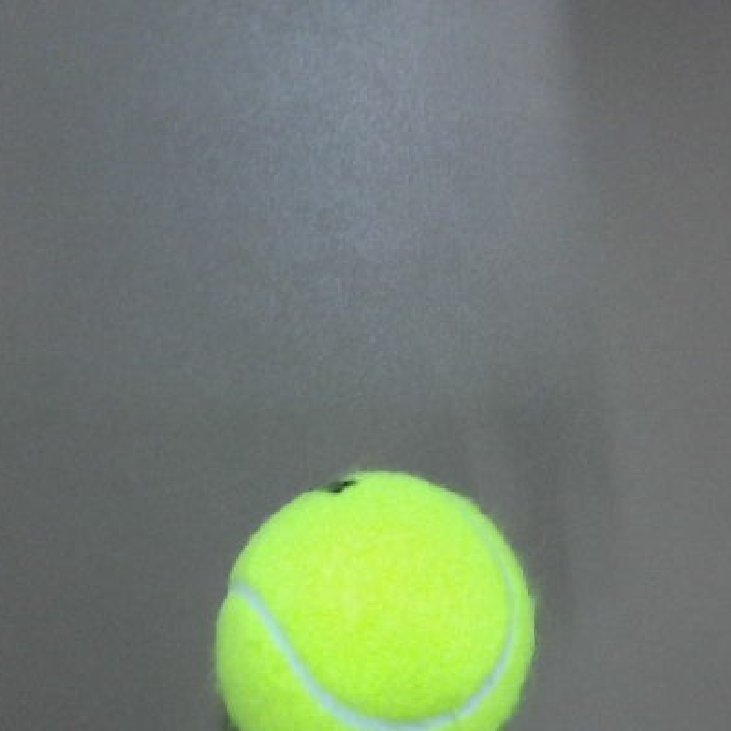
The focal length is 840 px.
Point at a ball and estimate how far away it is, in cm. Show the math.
Pixel: (375, 633)
Opposite edges: (214, 636), (534, 636)
Apparent size = 534 - 214 = 320 px
Physical size ≈ 6.4 cm
Depth = focal length · physical size / apparent size = 840 · 6.4 / 320 = 16.8 cm
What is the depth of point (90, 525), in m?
0.21
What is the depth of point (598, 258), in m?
0.24
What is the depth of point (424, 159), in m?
0.24
